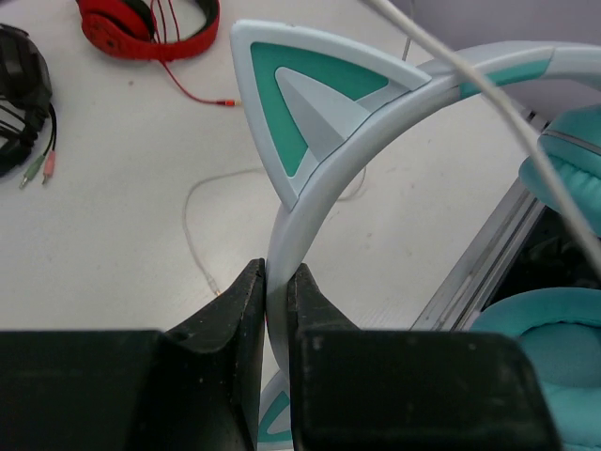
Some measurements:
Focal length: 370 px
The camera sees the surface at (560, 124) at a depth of 13 cm.
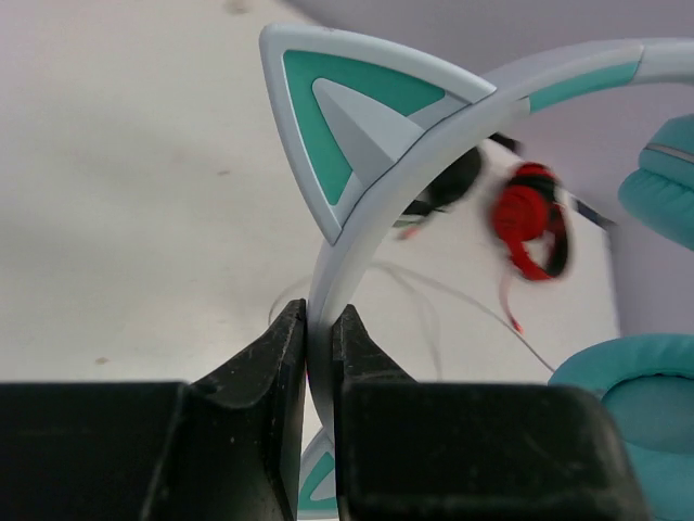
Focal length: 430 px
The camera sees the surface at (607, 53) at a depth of 9 cm.
